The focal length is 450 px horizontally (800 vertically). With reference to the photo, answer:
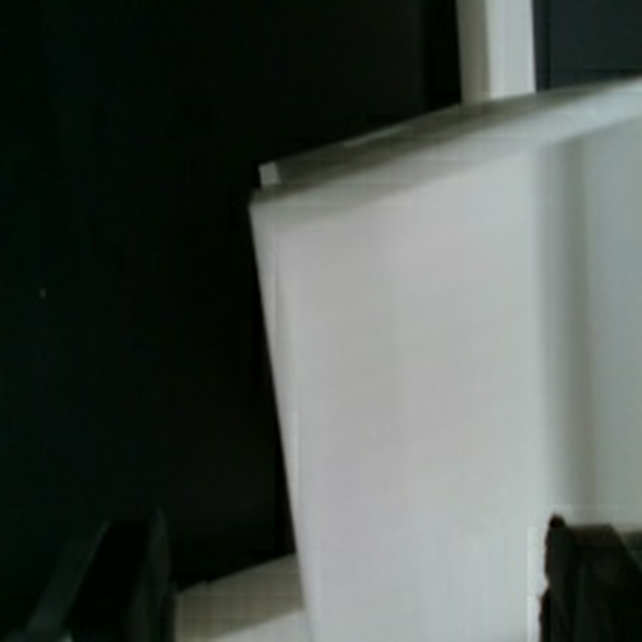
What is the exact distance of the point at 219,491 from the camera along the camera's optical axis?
233 mm

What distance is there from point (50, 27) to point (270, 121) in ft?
0.320

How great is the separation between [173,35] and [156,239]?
0.053m

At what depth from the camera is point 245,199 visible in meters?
0.218

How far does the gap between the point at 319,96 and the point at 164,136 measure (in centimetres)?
7.3

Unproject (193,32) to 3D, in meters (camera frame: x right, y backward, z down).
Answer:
(-0.060, -0.206, -0.072)

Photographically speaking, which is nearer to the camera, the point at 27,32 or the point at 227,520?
the point at 27,32

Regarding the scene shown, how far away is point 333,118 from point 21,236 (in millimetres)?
146

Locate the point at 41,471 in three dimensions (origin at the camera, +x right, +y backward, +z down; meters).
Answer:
(-0.137, -0.219, 0.042)

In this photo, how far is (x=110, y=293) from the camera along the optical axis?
0.705 feet

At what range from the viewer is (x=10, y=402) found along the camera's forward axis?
0.700 feet

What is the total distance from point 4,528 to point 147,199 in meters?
0.115

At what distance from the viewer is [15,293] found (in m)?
0.208

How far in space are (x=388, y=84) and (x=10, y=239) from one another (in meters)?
0.180

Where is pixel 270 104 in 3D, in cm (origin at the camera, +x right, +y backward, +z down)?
(-2.6, -21.5, -5.6)

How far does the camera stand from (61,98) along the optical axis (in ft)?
0.662

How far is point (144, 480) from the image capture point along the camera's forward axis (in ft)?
0.745

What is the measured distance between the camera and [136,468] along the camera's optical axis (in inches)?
8.88

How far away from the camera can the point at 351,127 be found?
0.221 metres
